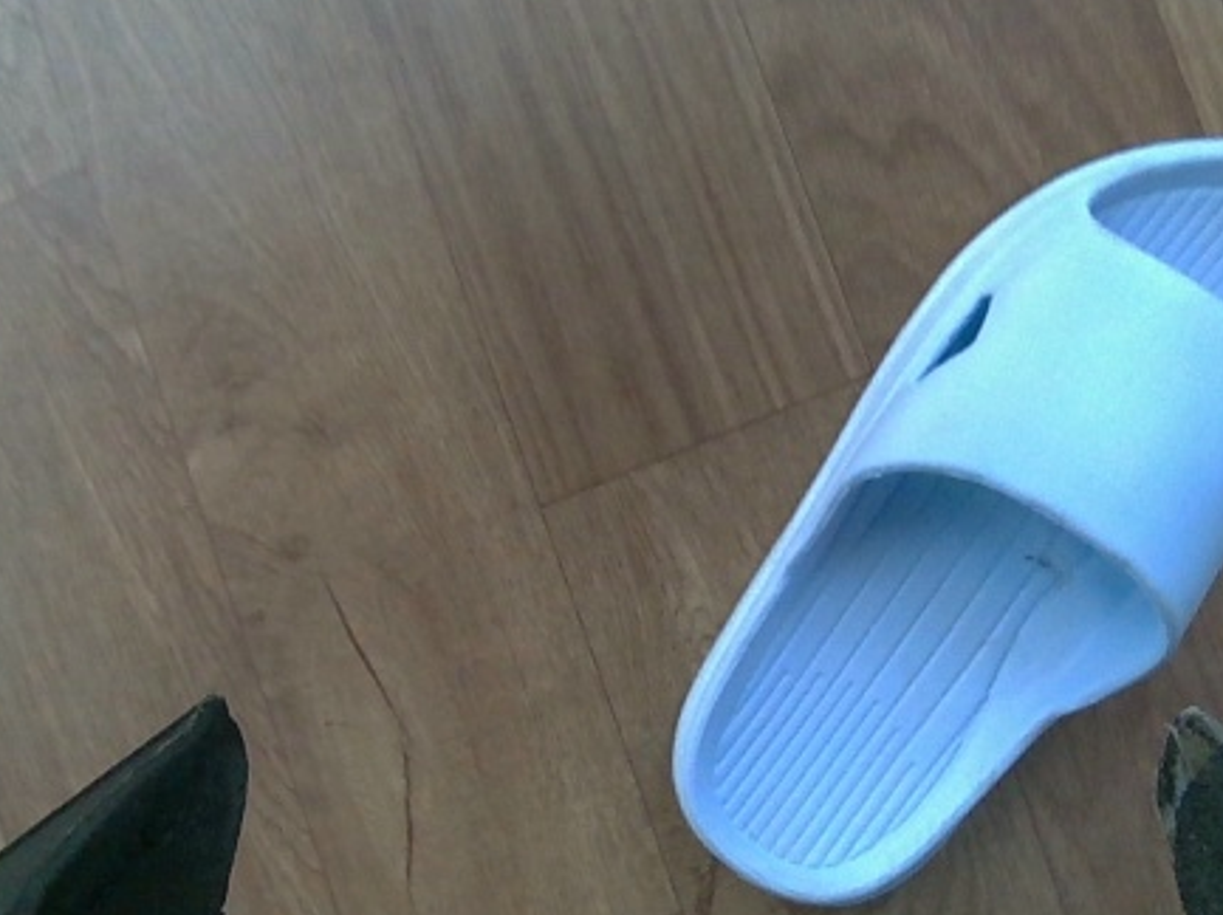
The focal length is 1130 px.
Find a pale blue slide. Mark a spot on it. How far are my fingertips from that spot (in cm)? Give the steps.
Where the fingertips would meet: at (685, 741), depth ≈ 10.2 cm
Pale blue slide: at (1128, 362), depth ≈ 26.4 cm
Ahead = object depth - fingertip depth = 26.4 - 10.2 = 16.2 cm
Right of the fingertips ≈ 11.8 cm
Down from the fingertips ≈ -5.5 cm
Distance = sqrt(ahead^2 + right^2 + down^2) = sqrt(16.2^2 + 11.8^2 + (-5.5)^2) = 20.8 cm
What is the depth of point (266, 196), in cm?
35.3
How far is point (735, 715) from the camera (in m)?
0.314
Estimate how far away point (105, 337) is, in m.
0.364
